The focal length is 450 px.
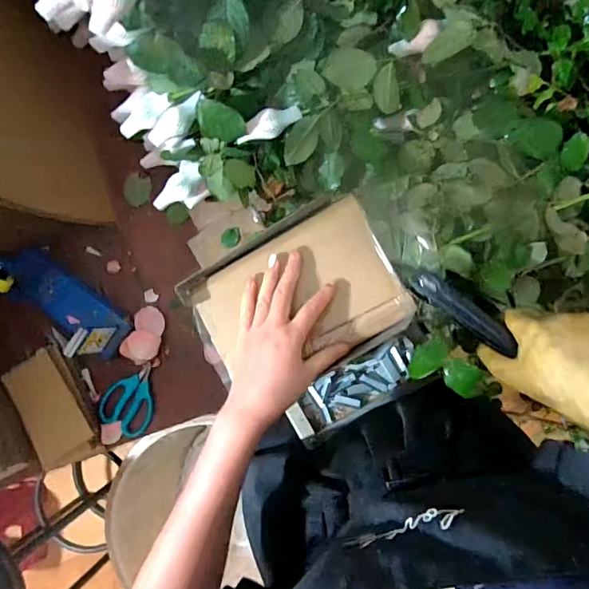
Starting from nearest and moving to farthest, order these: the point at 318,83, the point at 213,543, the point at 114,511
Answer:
the point at 213,543, the point at 318,83, the point at 114,511

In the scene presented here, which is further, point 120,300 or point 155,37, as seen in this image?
point 120,300

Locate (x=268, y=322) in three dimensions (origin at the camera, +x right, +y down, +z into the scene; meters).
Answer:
(-0.027, 0.029, 0.462)

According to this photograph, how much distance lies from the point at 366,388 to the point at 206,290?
0.272 m

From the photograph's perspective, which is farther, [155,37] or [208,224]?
[208,224]

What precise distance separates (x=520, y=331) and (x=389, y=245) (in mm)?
159

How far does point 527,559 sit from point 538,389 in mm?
201

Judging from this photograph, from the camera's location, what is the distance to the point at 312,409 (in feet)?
2.061

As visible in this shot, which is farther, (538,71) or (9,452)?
(9,452)

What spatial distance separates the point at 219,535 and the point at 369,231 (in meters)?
0.337

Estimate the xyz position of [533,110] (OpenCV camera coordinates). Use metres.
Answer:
(0.282, -0.217, 0.524)

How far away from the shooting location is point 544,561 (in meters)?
0.217

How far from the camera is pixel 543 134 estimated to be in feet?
1.572

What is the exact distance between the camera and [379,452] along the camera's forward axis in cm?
43.9

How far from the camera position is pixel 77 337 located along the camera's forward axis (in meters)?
0.556

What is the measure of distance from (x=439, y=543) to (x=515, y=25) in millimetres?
553

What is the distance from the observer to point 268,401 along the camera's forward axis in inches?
16.90

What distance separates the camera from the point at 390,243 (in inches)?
19.36

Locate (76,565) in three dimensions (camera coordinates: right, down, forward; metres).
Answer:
(-0.781, 0.970, 1.592)

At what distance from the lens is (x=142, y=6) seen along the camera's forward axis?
1.499 ft

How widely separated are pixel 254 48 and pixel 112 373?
478mm

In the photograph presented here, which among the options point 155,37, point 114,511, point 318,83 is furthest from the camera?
point 114,511

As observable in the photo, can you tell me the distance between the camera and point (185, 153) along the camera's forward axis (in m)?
0.597
